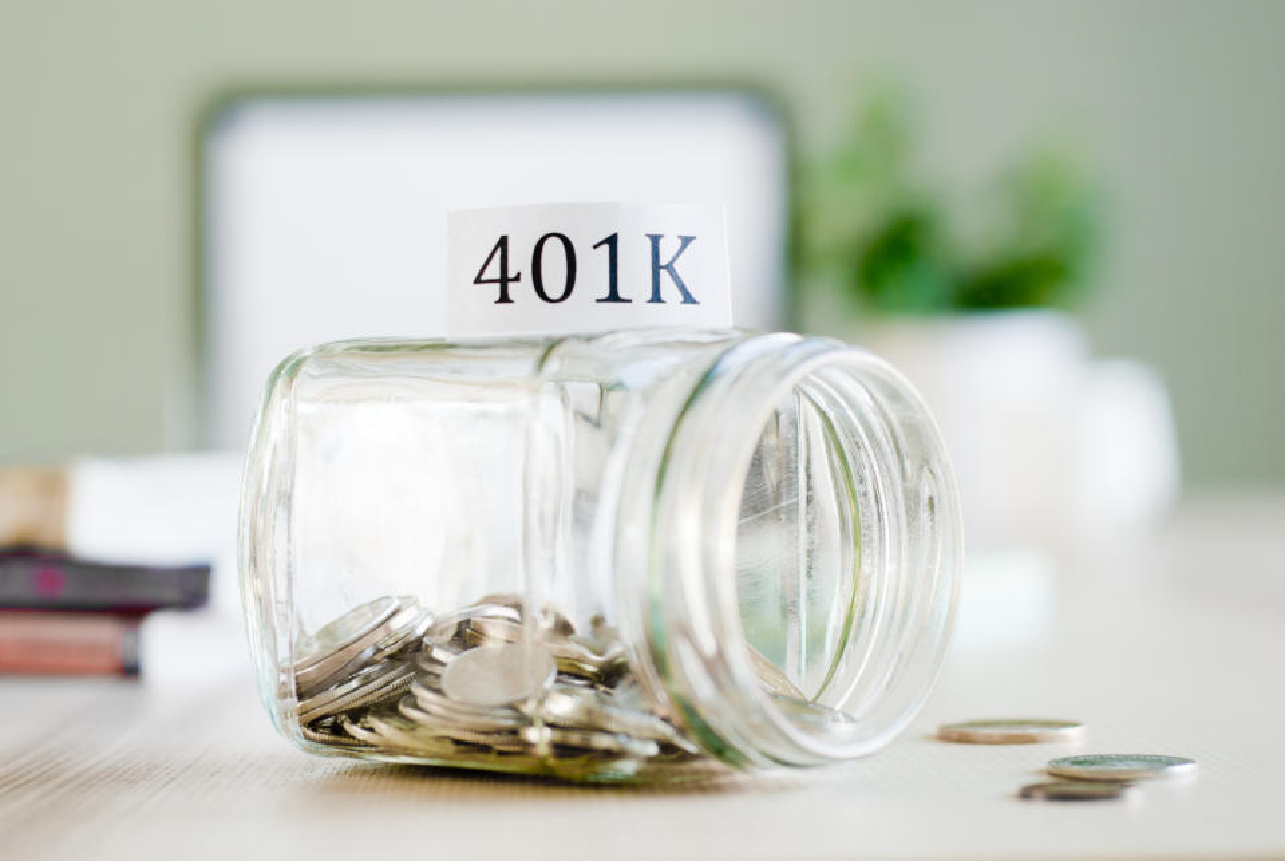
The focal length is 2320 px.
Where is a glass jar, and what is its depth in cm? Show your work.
Position in the image: (594, 549)
Opposite edges: (241, 549), (959, 555)
Apparent span = √((959 − 241)² + (555 − 549)²) = 718 px
Actual span ≈ 11.3 cm
Distance = focal length × actual span ÷ apparent span = 2320 × 11.3 ÷ 718 = 36.5 cm
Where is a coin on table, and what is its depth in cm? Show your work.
Position in the image: (1011, 731)
Opposite edges: (937, 733), (1083, 730)
Apparent span = √((1083 − 937)² + (733 − 730)²) = 146 px
Actual span ≈ 2.6 cm
Distance = focal length × actual span ÷ apparent span = 2320 × 2.6 ÷ 146 = 41.3 cm
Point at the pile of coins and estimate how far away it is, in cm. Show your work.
Position in the image: (482, 691)
Opposite edges: (293, 667), (703, 755)
Apparent span = √((703 − 293)² + (755 − 667)²) = 419 px
Actual span ≈ 6.4 cm
Distance = focal length × actual span ÷ apparent span = 2320 × 6.4 ÷ 419 = 35.4 cm
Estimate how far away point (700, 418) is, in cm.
34.2
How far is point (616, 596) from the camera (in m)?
0.34
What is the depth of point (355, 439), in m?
0.38
